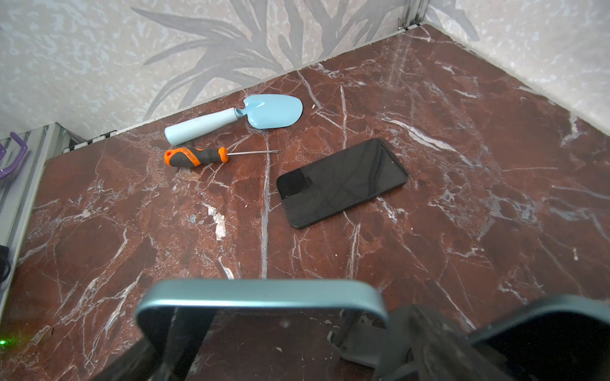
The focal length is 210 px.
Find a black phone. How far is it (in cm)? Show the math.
Pixel: (342, 181)
Edge pixels: (283, 205), (396, 157)
Size in the image = √((396 − 283)² + (205 − 157)²) = 123 px
Actual size ≈ 14.7 cm
Distance from the camera = focal length × actual size / size in the image = 210 × 14.7 / 123 = 25.1 cm
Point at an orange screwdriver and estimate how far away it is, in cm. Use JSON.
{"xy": [194, 156], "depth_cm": 27.9}
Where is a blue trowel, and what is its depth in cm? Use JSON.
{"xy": [274, 110], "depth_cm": 31.6}
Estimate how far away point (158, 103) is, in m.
0.41
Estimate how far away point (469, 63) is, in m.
0.35
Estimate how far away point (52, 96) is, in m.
0.34
